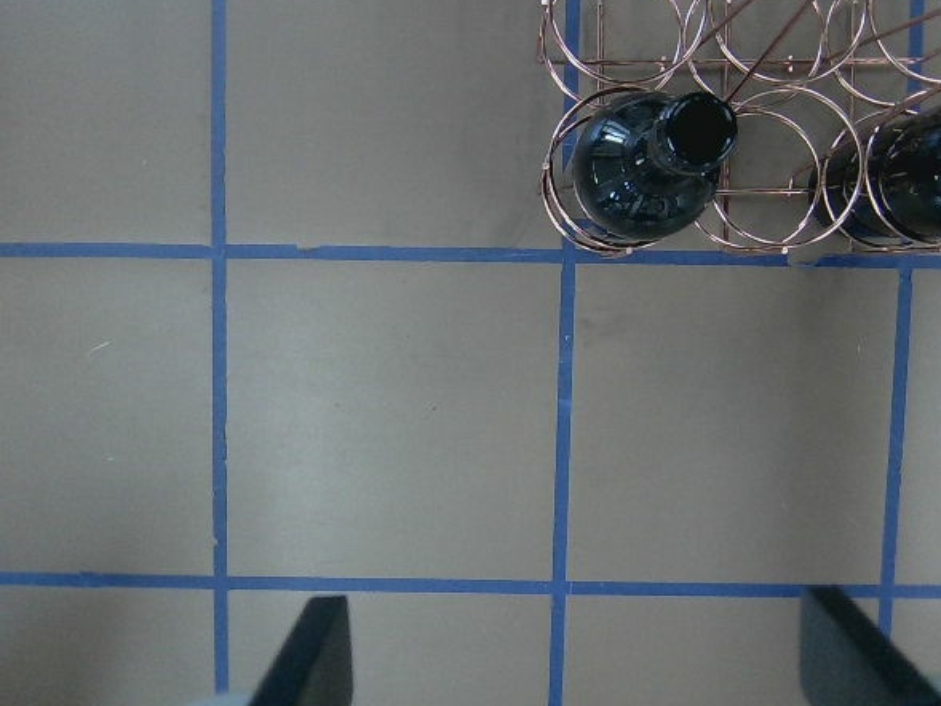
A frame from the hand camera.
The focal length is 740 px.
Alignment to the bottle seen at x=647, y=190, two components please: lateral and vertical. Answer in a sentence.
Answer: To line the gripper up with the bottle seen at x=647, y=190, it should move 1.9 in right and 4.2 in up.
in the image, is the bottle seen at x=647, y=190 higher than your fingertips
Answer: Yes.
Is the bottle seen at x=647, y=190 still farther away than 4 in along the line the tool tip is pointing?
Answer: yes
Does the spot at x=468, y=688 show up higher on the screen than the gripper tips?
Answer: No.
